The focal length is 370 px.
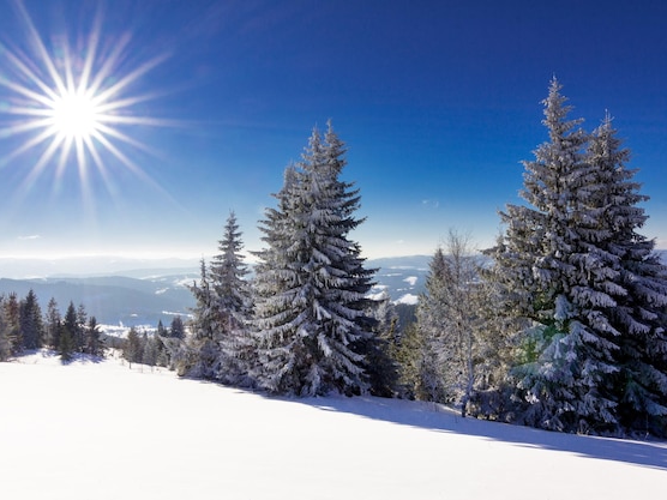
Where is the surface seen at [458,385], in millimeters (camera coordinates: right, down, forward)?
(5826, 6306, 16879)

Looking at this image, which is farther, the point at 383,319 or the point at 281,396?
the point at 383,319

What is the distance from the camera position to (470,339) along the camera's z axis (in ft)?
54.8

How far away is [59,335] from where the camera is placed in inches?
2599

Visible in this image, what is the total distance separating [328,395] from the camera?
57.0 ft

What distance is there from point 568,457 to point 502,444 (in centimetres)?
162

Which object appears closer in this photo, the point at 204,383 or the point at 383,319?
the point at 204,383

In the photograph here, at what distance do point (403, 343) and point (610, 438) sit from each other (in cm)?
2335

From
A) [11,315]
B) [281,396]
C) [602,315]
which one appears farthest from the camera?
[11,315]

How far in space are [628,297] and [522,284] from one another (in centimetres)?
399

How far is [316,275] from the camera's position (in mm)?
17766

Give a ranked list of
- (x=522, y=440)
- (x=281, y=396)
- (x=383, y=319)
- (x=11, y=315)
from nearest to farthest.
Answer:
(x=522, y=440) → (x=281, y=396) → (x=383, y=319) → (x=11, y=315)

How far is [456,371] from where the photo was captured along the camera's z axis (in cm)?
1795

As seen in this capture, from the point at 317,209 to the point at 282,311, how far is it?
5381 mm

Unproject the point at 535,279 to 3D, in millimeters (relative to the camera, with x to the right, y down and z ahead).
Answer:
(8334, 1243, 14884)

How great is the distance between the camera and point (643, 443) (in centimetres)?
1147

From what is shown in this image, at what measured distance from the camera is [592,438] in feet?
38.4

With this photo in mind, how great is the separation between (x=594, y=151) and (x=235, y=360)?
783 inches

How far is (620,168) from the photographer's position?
14881mm

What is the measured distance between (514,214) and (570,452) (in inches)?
373

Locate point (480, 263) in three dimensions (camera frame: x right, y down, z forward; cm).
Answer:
(692, 63, 1708)

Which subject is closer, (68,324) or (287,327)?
(287,327)

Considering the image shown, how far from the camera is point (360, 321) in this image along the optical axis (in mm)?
19573
